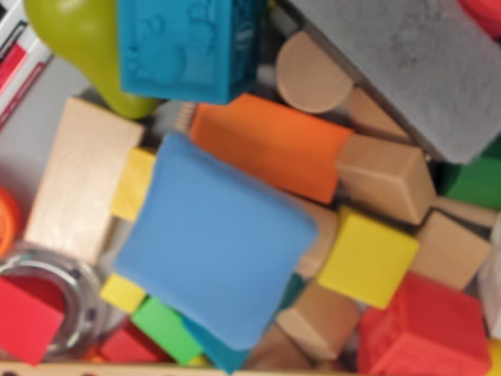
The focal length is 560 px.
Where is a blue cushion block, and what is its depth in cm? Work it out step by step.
Pixel: (216, 244)
Endpoints: (172, 306), (249, 176)
Size in the image = √((249 − 172)² + (306 − 176)²) = 151 px
Physical size ≈ 7.5 cm
Depth = focal length × physical size / size in the image = 560 × 7.5 / 151 = 27.8 cm
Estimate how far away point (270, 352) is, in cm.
35.7
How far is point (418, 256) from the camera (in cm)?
34.5
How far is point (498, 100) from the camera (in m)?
0.26
